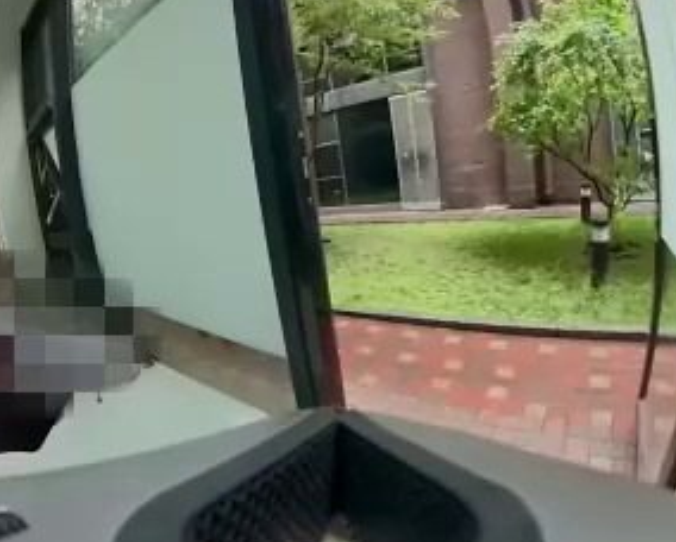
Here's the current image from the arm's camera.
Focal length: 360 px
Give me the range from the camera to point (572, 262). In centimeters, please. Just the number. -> 302.9
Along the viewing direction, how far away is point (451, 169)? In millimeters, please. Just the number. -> 6952
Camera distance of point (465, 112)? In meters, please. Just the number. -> 6.373
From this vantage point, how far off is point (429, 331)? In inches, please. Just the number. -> 94.3
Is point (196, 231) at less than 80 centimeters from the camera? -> No.
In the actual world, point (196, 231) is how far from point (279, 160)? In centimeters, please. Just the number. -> 48.3
